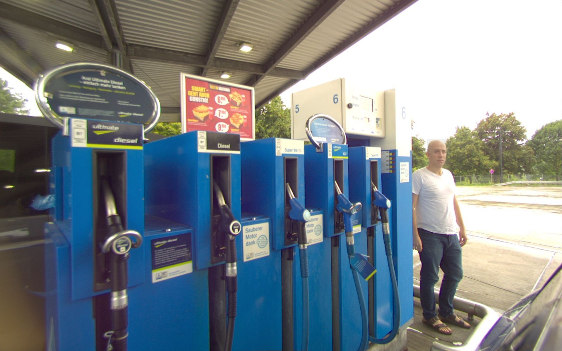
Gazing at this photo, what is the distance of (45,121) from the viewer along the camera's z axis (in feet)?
6.41

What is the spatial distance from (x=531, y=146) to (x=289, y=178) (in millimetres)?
62786

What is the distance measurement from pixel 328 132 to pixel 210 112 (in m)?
0.76

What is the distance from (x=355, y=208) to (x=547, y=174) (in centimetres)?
5548

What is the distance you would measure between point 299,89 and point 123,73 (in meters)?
1.42

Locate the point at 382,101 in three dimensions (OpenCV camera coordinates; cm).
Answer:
(76, -49, 209)

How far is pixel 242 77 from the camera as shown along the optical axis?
4.56ft

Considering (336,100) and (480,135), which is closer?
(336,100)

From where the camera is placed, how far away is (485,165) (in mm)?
47350

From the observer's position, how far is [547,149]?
48.6m

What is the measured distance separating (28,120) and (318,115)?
1876 millimetres

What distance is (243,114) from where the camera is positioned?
1.72 meters

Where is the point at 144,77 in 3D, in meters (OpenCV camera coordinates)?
(-0.48, -0.33, 1.06)

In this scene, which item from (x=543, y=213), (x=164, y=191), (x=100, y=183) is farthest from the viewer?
(x=543, y=213)

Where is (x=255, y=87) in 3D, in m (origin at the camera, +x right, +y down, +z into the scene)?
(-0.11, -0.43, 1.51)

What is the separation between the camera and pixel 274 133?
161 cm

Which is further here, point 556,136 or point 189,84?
point 556,136

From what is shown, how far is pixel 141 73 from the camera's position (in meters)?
1.04

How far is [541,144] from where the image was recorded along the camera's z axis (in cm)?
4969

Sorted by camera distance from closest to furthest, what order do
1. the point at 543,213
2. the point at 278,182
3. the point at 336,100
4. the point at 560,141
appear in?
the point at 336,100 → the point at 278,182 → the point at 543,213 → the point at 560,141

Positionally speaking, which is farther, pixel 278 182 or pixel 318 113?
pixel 278 182

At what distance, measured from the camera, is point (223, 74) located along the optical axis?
5.07 ft

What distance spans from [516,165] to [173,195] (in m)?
60.4
